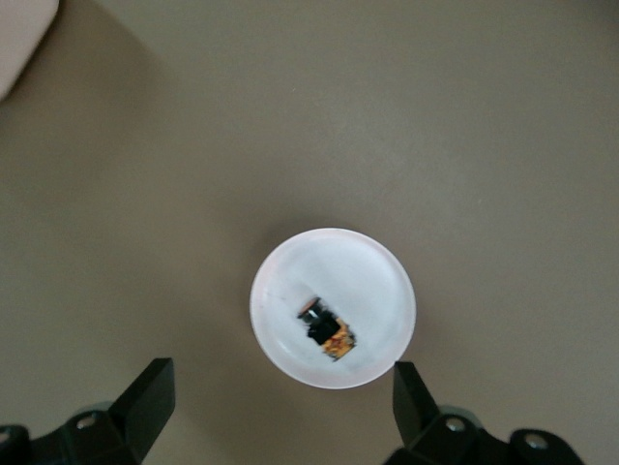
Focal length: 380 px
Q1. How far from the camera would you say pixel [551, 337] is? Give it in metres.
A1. about 0.403 m

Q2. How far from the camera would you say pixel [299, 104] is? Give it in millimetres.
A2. about 417 mm

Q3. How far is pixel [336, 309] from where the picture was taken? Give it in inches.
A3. about 16.8 in

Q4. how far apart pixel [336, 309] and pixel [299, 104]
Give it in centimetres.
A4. about 23.4 cm

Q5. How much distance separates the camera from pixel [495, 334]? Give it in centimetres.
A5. about 41.1 cm

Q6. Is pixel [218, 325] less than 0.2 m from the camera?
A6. no

